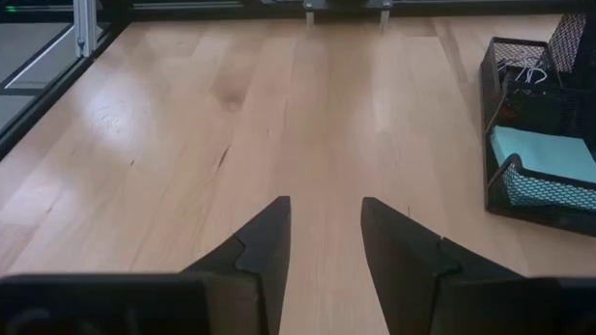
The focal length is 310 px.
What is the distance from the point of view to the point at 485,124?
0.292 m

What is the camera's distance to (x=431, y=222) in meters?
0.234

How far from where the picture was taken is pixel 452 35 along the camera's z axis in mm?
403

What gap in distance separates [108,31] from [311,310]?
490 millimetres

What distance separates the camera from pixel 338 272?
213 millimetres

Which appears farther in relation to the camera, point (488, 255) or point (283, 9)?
point (283, 9)

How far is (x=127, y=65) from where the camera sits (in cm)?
40.4

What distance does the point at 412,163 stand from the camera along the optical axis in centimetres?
27.1

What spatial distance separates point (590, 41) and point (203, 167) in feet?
1.142

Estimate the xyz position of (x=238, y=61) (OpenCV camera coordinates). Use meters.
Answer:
(-0.076, -0.134, 0.393)

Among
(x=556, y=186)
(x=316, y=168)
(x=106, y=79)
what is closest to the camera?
(x=556, y=186)

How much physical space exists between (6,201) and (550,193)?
17.02 inches

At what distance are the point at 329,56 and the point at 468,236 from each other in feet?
0.860

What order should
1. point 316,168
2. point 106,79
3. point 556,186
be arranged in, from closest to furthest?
point 556,186 < point 316,168 < point 106,79

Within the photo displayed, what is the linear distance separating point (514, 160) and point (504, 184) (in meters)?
0.022

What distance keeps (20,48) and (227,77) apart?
34.3 cm

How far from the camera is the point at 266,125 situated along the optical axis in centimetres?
31.3

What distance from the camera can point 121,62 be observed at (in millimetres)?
411

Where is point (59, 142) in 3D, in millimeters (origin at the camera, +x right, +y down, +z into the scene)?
(-244, -26, 316)

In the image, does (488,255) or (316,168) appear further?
(316,168)

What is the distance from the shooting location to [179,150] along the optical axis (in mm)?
298

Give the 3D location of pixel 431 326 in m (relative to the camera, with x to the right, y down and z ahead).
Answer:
(0.027, 0.032, 0.063)

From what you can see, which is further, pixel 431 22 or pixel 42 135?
pixel 431 22
